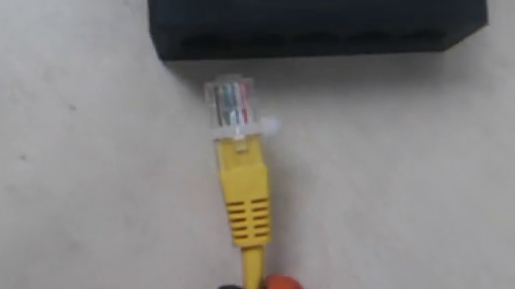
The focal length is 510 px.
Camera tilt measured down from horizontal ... 80 deg
